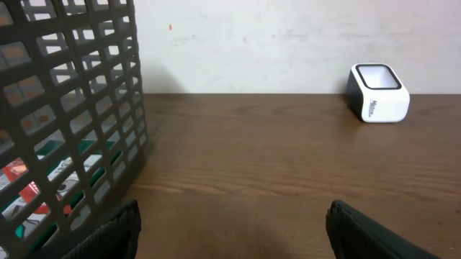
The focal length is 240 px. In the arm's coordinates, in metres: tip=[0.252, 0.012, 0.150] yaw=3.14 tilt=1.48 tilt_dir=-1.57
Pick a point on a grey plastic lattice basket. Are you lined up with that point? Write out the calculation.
Grey plastic lattice basket: pixel (74, 134)
Spot straight below the gripper: below the image
Gap right in the image ~ -0.140 m
Gap up in the image ~ 0.110 m
Image right, in the arm's axes = (cos(yaw), sin(yaw)) = (cos(3.14), sin(3.14)) = (-1.000, 0.002)
Image up, in the arm's axes = (-sin(yaw), cos(yaw)) = (-0.002, -1.000)
Move = gap right * image right + gap up * image up = -0.140 * (-1.000, 0.002) + 0.110 * (-0.002, -1.000) = (0.140, -0.110) m
New position = tip + move = (0.252, 0.012) + (0.140, -0.110) = (0.392, -0.098) m
Distance to move = sqrt(0.140**2 + (-0.110)**2) = 0.178 m
Lined up (within 0.02 m)? 0.178 >= 0.02, so no
